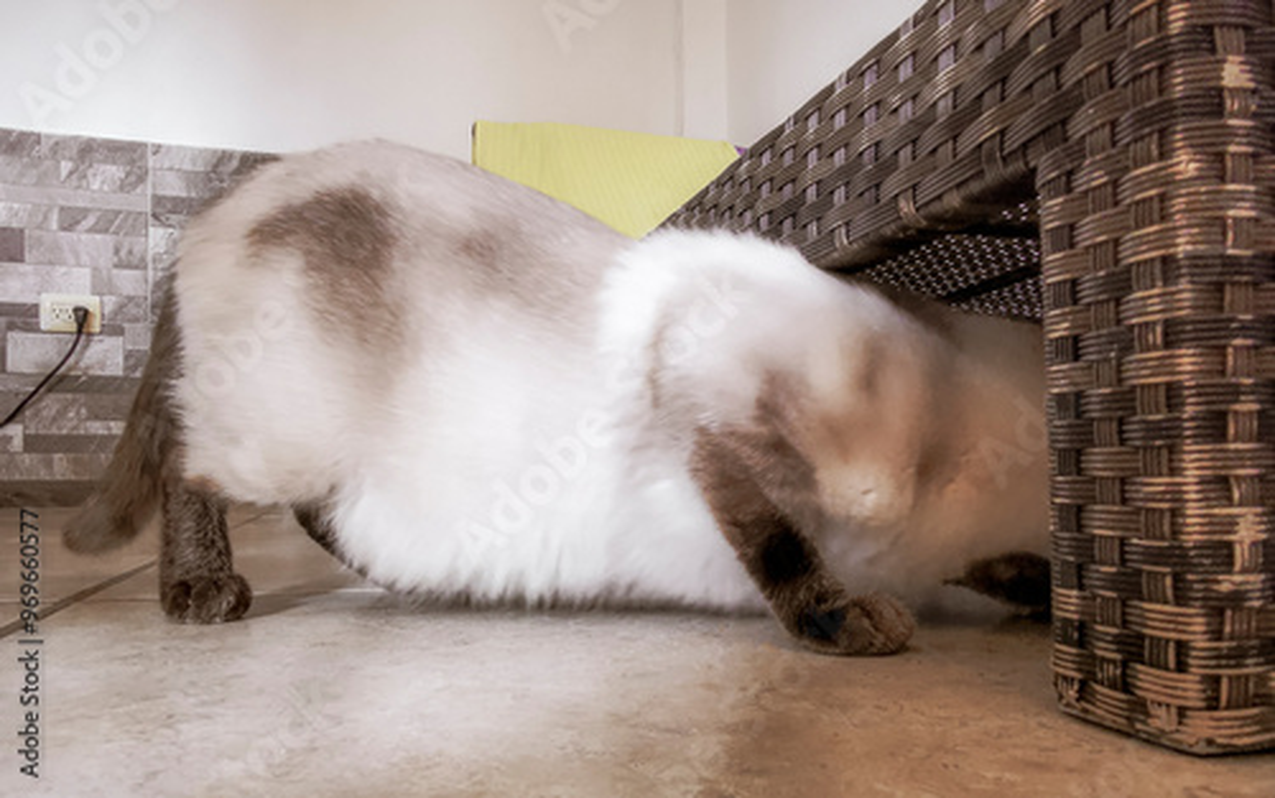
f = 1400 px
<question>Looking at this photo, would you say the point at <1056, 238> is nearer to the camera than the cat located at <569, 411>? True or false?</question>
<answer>True.</answer>
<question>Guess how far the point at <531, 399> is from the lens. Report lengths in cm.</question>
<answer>~65.0 cm.</answer>
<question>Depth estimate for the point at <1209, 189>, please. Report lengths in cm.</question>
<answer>~45.4 cm.</answer>
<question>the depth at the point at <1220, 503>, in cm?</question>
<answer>~45.5 cm.</answer>
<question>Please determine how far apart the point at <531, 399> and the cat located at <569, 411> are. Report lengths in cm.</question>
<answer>~1.9 cm.</answer>
